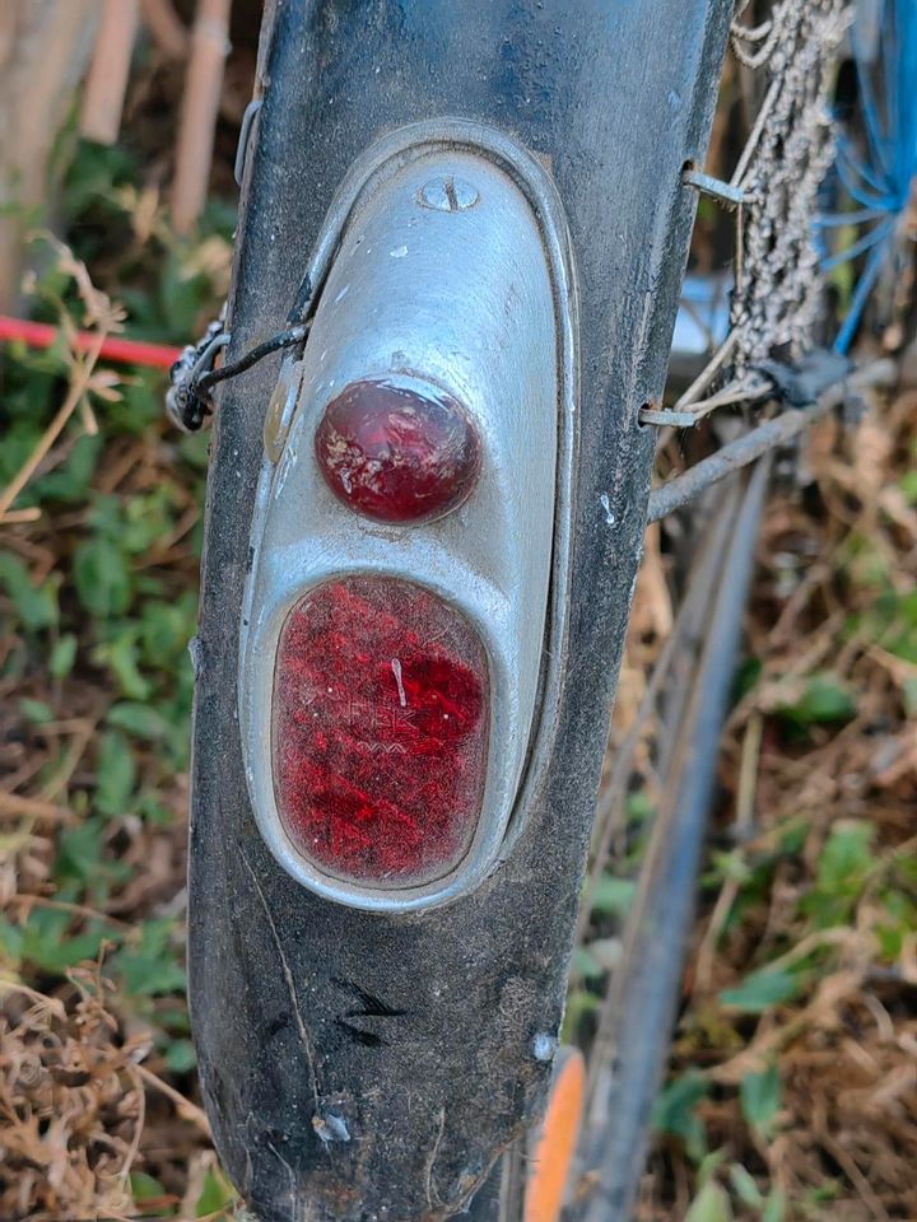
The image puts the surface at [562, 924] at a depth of 0.301 m.
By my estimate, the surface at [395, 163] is 0.279 m from the camera.
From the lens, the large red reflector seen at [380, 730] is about 0.268 m away.
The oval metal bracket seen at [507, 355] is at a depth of 0.261 m.
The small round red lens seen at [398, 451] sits 0.247 m from the camera.
